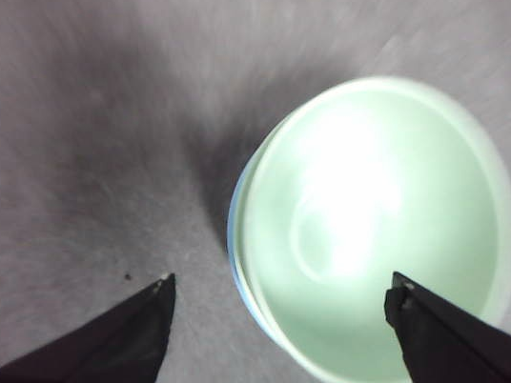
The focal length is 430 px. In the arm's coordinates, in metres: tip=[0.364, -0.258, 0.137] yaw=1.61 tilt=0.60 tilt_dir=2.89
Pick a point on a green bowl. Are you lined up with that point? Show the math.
Green bowl: at (378, 180)
Spot straight below the gripper: (253, 290)
Error right in the picture ≈ 0.082 m
Error up in the picture ≈ 0.067 m
Picture right, in the arm's axes = (cos(yaw), sin(yaw)) = (cos(1.61), sin(1.61)) = (-0.039, 0.999)
Picture up, in the arm's axes = (-sin(yaw), cos(yaw)) = (-0.999, -0.039)
Move = error right × picture right + error up × picture up = 0.082 × (-0.039, 0.999) + 0.067 × (-0.999, -0.039) = (-0.070, 0.079) m
Target = tip + move = (0.364, -0.258) + (-0.070, 0.079) = (0.294, -0.179) m
Distance to move = √((-0.070)² + 0.079²) = 0.106 m
Lined up (within 0.02 m)? 0.106 ≥ 0.02, so no
